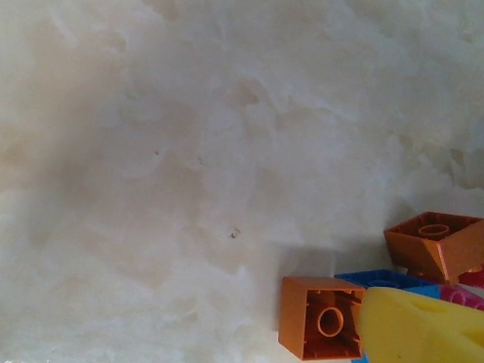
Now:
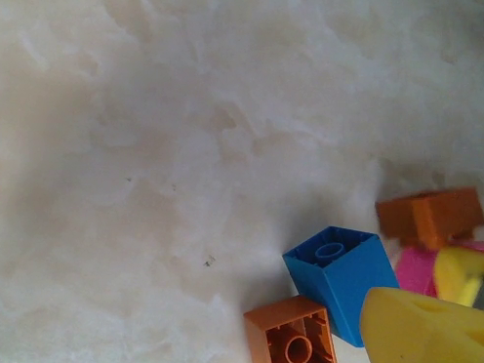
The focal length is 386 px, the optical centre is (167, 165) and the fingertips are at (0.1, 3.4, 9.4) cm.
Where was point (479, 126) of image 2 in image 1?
out of view
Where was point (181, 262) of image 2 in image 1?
[207, 233]
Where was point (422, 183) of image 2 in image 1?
[442, 160]
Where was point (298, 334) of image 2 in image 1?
[331, 306]
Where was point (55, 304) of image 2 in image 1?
[86, 274]
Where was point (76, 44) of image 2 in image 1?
[104, 21]
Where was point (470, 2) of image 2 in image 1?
out of view
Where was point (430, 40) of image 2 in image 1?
[448, 19]
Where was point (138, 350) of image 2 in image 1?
[167, 320]
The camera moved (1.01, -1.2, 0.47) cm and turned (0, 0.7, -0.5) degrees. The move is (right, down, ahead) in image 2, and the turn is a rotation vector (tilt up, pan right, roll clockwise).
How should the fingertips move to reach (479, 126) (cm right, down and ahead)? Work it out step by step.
Same point in image 1: out of view, so can't triangulate
Estimated depth ≈ 22.4 cm
Right of the camera ≈ 18.4 cm
Down from the camera ≈ -2.3 cm
From the fingertips = (right, down, depth) − fingertips = (18.4, -2.3, 22.4) − (0.1, 3.4, 9.4) = (18.3, -5.7, 13.0) cm
Would the fingertips close on that exact spot? no
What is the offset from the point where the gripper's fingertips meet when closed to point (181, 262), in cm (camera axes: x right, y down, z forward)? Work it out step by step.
Same point in image 1: (207, 233)
Lens distortion: small
With the camera's turn undone = (207, 233) rotated by (0, -0.7, 0.5) degrees = (202, 233)
Shift in y = 233 − 262 = -29 px
Pixels from centre = 233 − 165 = 68 px
Depth = (focal length × move down − pixels from centre × move ahead) ÷ shift = (386 × (-1.2) − 68 × 0.47) ÷ (-29) = (-463.2 − 31.96) ÷ (-29) = -495.16 ÷ (-29) = 17.1 cm
Right of the camera = (x − centre x) × depth ÷ focal length = (181 − 167) × 17.1 ÷ 386 = 0.6 cm
Down from the camera = (y − centre y) × depth ÷ focal length = (262 − 165) × 17.1 ÷ 386 = 4.3 cm
From the fingertips = (right, down, depth) − fingertips = (0.6, 4.3, 17.1) − (0.1, 3.4, 9.4) = (0.5, 0.9, 7.7) cm
Would the fingertips close on that exact spot? no
